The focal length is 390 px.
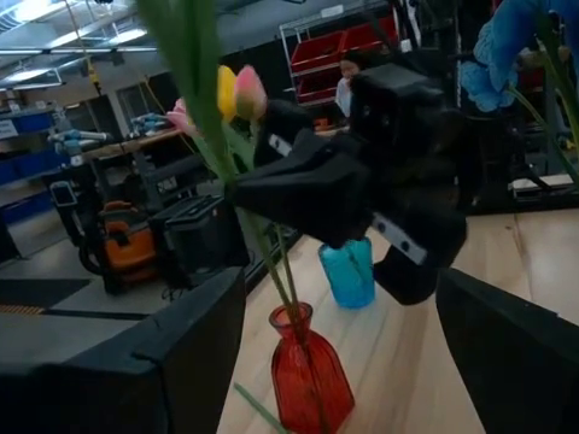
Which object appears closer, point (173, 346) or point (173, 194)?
point (173, 346)

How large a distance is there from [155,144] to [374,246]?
3.403 m

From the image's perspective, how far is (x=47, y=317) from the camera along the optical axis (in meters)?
2.803

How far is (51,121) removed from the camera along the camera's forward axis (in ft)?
15.672

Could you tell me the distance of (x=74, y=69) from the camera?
4961 millimetres

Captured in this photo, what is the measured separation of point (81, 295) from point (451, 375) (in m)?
3.191

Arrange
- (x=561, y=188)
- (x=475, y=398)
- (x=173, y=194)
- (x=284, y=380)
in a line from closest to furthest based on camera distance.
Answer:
(x=475, y=398) → (x=284, y=380) → (x=561, y=188) → (x=173, y=194)

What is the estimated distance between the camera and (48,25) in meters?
4.778

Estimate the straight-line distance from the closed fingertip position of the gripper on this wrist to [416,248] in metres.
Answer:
0.126

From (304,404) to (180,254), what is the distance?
91.99 inches

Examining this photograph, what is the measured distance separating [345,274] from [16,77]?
5708mm

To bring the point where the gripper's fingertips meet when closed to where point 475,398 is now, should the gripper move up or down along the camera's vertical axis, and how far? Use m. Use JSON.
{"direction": "down", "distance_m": 0.021}

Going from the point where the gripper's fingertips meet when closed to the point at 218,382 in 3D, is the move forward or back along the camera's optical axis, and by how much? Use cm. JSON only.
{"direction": "back", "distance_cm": 2.5}

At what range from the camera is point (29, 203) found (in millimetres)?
4465

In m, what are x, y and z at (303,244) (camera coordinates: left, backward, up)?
(-0.027, -0.746, -0.052)

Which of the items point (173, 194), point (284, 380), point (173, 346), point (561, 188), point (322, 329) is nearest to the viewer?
point (173, 346)

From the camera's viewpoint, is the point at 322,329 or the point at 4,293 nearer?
the point at 322,329

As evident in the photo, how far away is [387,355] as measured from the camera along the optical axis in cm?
40.4

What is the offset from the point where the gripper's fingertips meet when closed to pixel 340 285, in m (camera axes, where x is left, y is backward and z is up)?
(-0.049, -0.387, -0.067)

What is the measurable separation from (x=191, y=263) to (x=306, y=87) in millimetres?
2084

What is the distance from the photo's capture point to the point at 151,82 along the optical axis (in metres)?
4.900

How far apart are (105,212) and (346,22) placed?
285.4cm

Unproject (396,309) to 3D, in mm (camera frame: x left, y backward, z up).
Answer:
(-132, -475, -114)

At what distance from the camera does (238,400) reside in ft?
1.317

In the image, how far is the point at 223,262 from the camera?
8.418 ft

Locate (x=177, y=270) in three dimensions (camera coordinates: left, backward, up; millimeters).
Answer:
(738, -2645, -358)

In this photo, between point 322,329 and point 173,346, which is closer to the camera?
point 173,346
